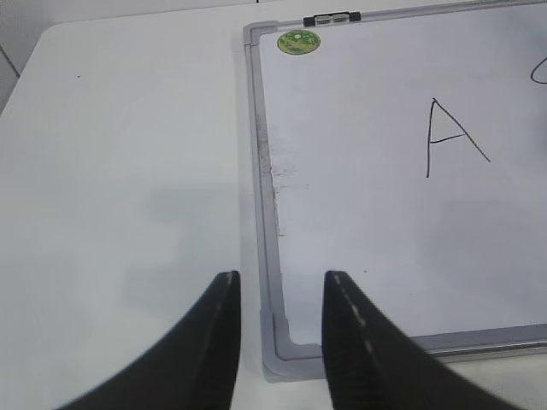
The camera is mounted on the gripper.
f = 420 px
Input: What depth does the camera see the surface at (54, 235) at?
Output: Around 393 mm.
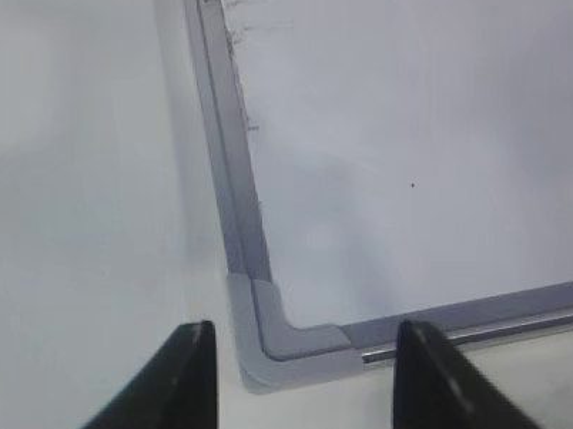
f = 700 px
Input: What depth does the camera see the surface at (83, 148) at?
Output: Around 329 mm.
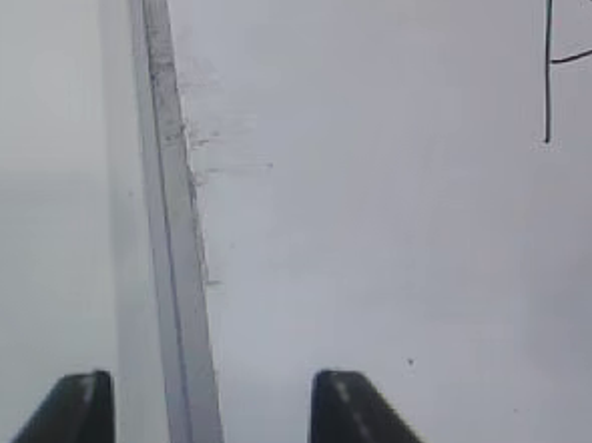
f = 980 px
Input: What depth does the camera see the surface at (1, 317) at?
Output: Around 366 mm.
